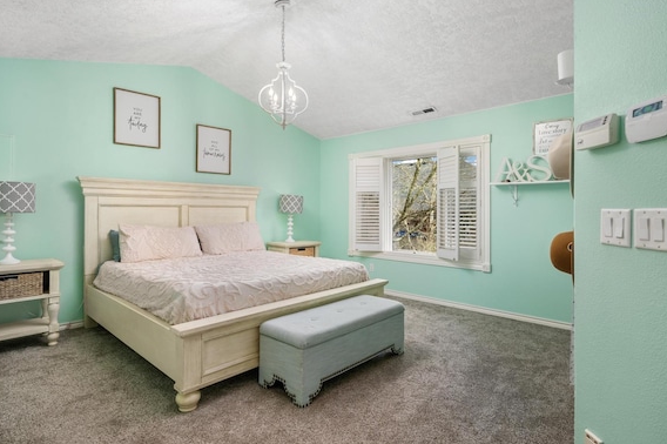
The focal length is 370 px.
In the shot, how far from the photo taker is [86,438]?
1857mm

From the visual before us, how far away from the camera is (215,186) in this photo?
4.47 metres

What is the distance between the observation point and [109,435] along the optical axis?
1.88 m

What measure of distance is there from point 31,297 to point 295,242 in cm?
278

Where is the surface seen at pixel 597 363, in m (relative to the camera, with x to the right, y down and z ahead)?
(0.90, 0.48, 1.25)

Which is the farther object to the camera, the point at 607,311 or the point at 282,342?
the point at 282,342

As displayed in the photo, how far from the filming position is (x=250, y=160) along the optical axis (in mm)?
4955

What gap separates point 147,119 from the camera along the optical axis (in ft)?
13.2

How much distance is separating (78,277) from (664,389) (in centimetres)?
430

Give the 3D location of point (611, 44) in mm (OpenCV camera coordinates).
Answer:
(918, -588, 1192)

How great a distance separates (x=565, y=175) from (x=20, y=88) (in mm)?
4256

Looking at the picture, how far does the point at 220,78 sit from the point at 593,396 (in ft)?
15.0

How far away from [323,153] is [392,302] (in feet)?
11.1

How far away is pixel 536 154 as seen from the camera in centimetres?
363

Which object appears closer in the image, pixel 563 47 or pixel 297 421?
pixel 297 421

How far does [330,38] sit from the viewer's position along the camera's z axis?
132 inches

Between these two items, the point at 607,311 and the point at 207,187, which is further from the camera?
the point at 207,187

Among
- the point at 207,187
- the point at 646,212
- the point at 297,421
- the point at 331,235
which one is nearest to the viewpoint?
the point at 646,212

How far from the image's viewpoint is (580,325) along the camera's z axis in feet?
4.36

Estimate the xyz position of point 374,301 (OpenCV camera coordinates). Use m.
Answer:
(0.32, 0.62, 2.92)

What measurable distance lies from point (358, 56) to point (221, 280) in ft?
8.04

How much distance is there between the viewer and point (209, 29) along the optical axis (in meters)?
3.36

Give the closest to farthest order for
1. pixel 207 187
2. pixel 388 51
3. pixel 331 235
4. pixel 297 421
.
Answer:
pixel 297 421 < pixel 388 51 < pixel 207 187 < pixel 331 235
